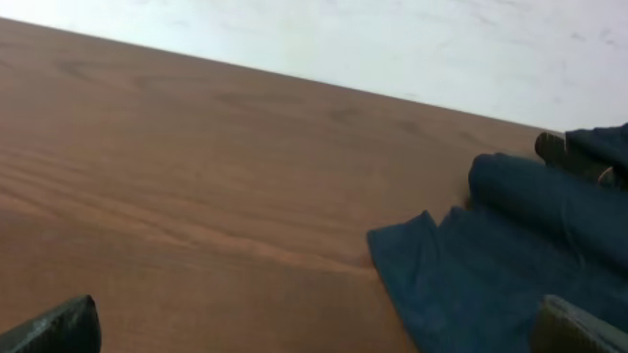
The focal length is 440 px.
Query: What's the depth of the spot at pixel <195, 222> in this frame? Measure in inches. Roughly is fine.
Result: I'd estimate 14 in.
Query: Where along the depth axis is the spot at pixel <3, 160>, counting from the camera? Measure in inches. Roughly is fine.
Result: About 15 in.
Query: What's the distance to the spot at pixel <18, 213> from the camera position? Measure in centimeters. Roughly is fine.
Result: Close to 33 cm.
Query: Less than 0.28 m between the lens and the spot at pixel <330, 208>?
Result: no
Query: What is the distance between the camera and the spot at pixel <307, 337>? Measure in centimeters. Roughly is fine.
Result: 28 cm or so.
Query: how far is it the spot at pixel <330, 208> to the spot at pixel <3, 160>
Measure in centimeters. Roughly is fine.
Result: Just about 28 cm.
